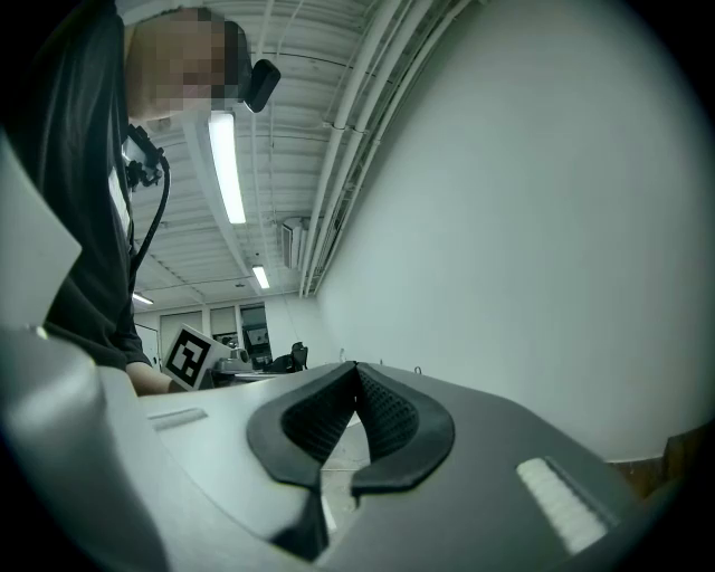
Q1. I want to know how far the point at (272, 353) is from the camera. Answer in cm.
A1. Roughly 326.1 centimetres.

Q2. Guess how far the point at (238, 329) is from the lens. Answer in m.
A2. Roughly 3.350 metres.

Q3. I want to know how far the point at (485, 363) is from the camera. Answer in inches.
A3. Roughly 29.1 inches.

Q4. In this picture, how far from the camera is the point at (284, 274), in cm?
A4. Roughly 364.9 centimetres.

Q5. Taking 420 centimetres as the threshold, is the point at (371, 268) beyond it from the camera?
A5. No.

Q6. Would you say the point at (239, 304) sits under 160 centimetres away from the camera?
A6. No.

